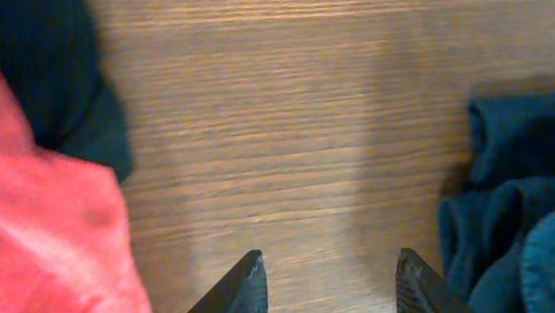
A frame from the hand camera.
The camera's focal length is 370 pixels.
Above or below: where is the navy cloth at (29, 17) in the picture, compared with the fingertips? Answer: Above.
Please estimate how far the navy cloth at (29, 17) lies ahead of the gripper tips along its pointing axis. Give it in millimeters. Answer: 89 millimeters.
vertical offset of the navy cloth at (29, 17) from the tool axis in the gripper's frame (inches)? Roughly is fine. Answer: 2 inches up.
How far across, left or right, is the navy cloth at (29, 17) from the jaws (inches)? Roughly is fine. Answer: 5 inches to the left.
